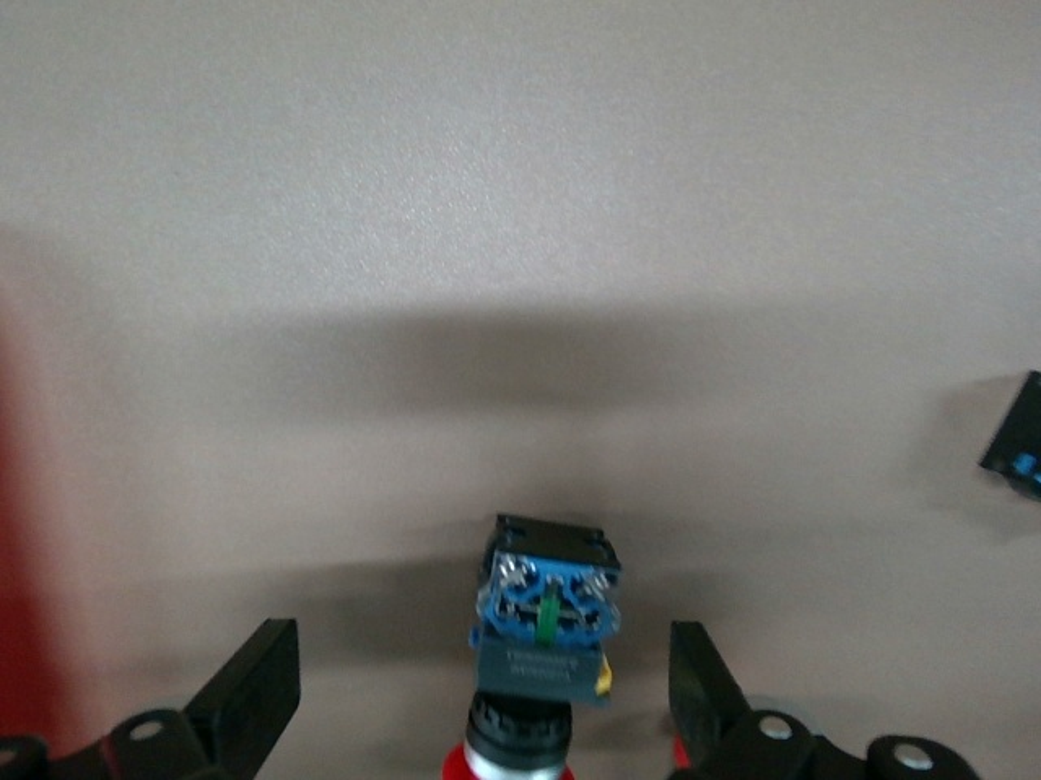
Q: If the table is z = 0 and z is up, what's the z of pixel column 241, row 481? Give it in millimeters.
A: 0 millimetres
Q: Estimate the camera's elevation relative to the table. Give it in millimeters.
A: 175 millimetres
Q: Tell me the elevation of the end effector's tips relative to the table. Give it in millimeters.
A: 24 millimetres
